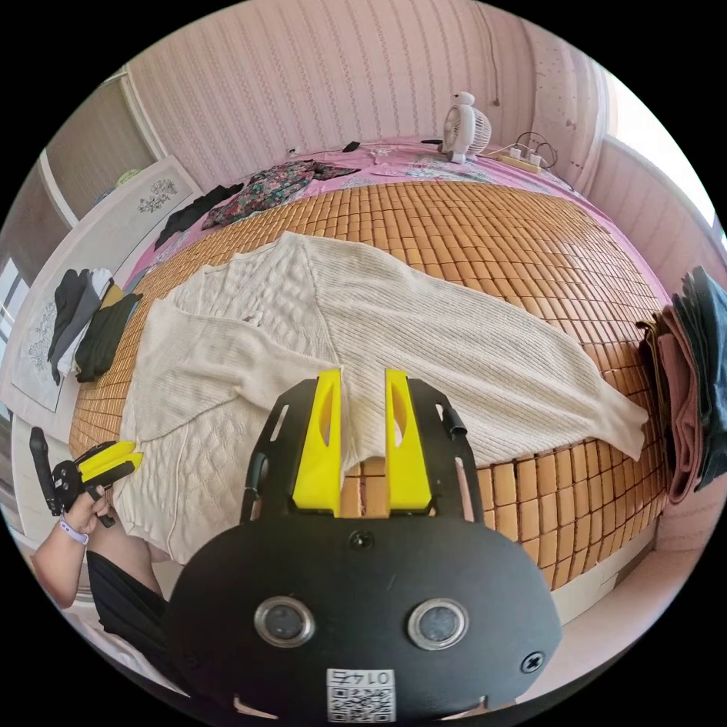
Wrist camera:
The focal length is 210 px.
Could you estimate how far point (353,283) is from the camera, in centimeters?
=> It's 27.7 centimeters away.
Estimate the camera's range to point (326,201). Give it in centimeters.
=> Estimated at 46.3 centimeters.
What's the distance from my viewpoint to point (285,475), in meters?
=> 0.063 meters or so.
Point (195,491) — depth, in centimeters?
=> Estimated at 17.5 centimeters.
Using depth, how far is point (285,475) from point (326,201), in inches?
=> Roughly 24.0 inches in a straight line.
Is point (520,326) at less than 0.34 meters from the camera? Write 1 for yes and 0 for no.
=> 1
